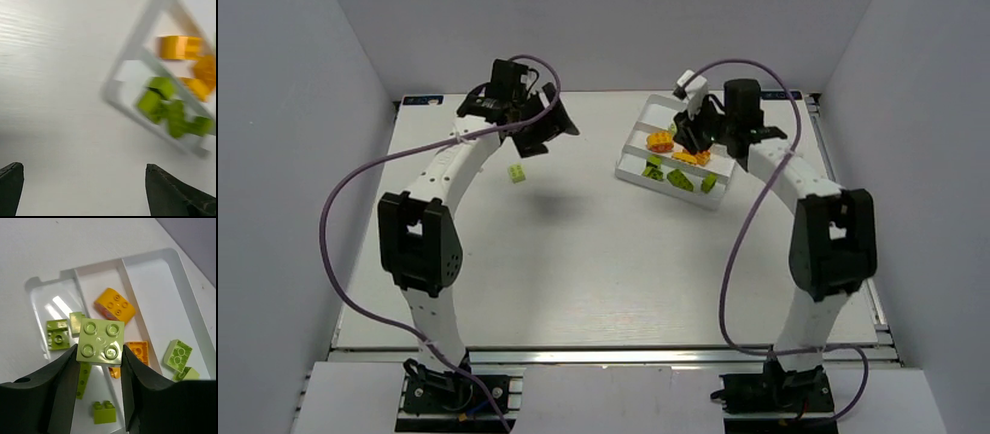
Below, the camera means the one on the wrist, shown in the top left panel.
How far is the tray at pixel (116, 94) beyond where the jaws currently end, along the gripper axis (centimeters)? 19.7 cm
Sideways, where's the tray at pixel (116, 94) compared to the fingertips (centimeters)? right by 4.1 cm
